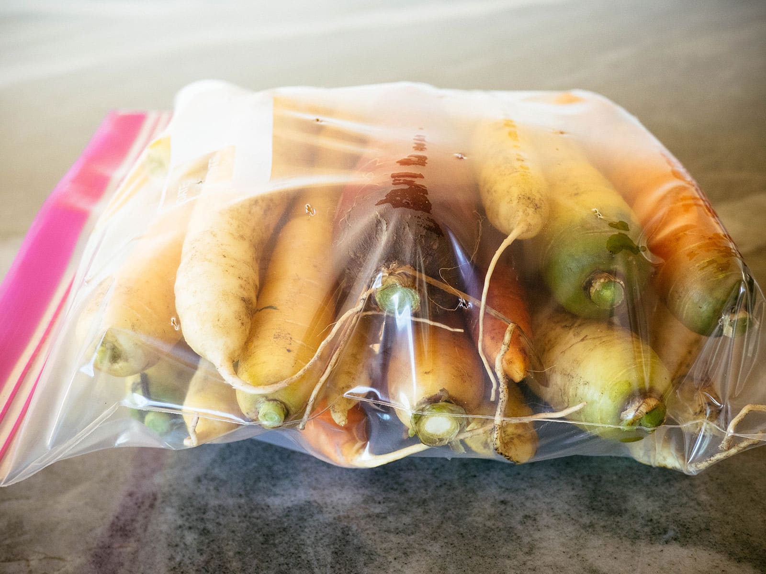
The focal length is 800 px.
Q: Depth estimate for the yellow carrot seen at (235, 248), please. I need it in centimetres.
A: 28.1 cm
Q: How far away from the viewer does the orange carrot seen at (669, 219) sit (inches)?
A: 11.8 in
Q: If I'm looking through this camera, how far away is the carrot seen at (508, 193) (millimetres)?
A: 285 mm
